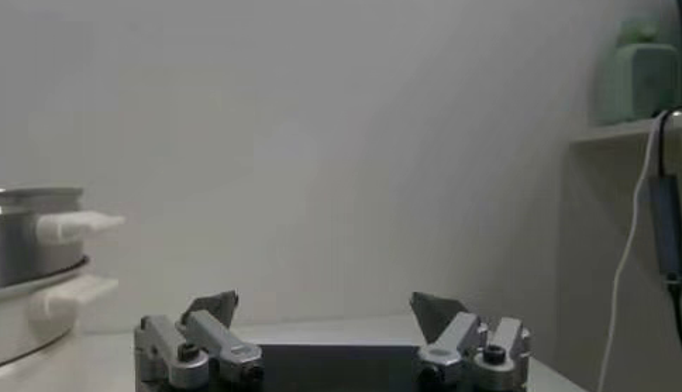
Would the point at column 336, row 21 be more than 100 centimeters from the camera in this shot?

No.

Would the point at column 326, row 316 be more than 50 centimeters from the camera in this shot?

Yes.

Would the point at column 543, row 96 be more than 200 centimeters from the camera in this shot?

No.

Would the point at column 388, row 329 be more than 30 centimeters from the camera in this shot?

Yes.

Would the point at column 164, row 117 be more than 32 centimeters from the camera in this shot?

Yes.

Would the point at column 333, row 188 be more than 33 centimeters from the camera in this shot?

Yes.

